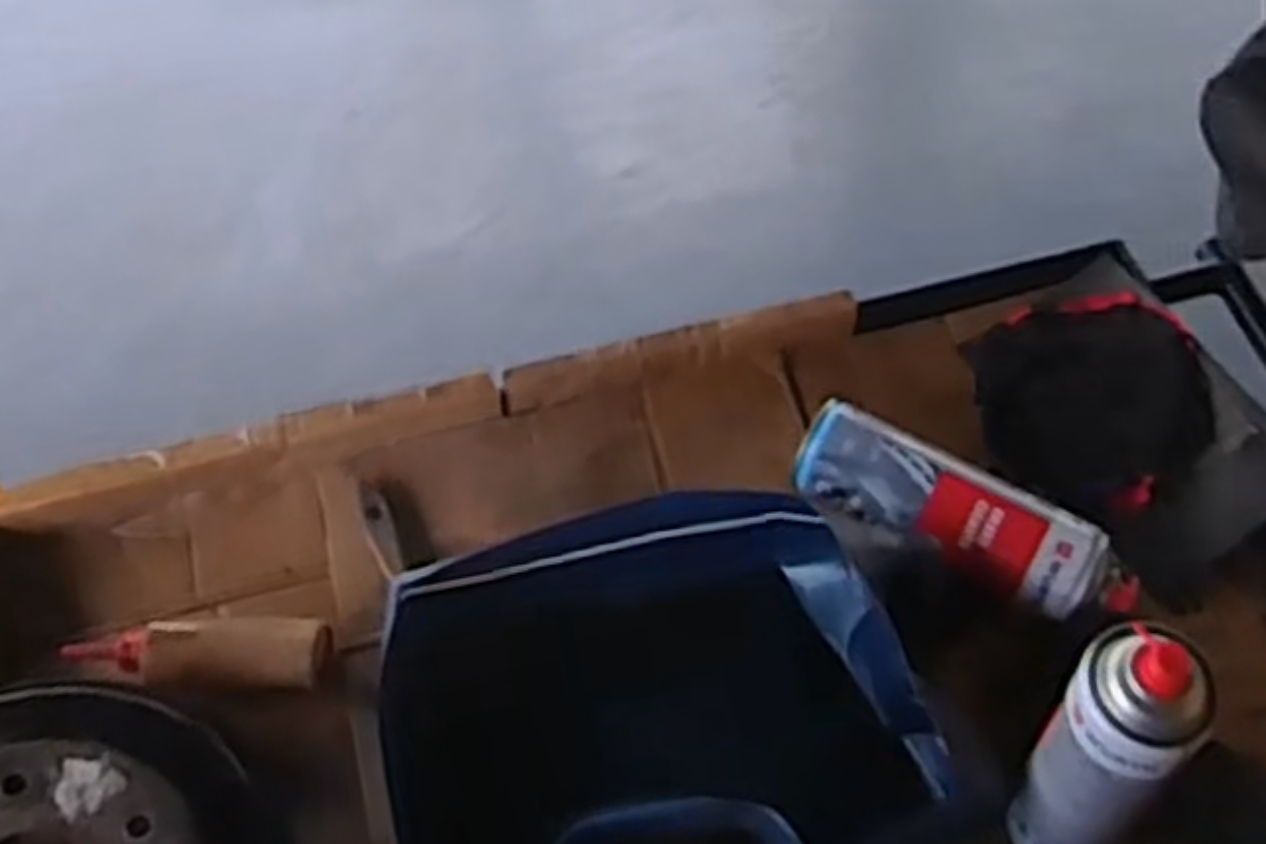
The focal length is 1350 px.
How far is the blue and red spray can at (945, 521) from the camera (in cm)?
85.9
